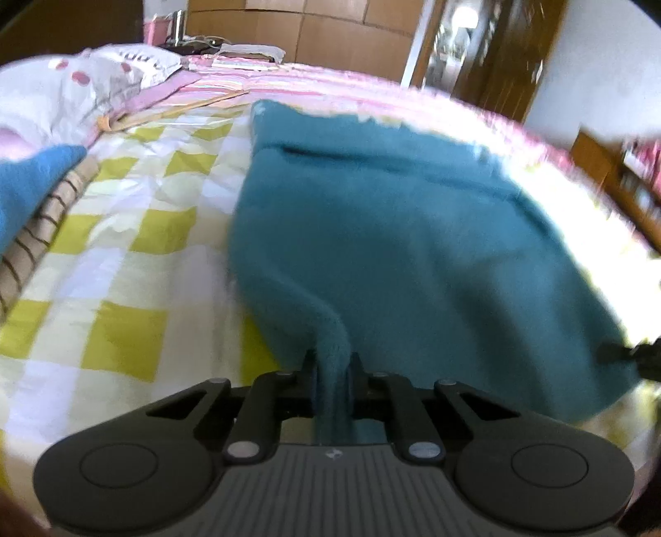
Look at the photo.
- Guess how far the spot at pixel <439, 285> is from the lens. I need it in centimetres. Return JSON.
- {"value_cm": 23.8}
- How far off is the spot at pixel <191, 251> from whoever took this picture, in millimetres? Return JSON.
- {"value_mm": 226}
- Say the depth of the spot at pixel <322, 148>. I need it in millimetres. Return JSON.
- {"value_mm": 320}
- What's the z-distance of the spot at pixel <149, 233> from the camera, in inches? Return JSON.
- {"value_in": 9.1}
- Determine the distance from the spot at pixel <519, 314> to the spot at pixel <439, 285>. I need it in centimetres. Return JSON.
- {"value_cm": 7.4}
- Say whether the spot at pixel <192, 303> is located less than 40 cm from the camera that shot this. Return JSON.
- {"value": true}
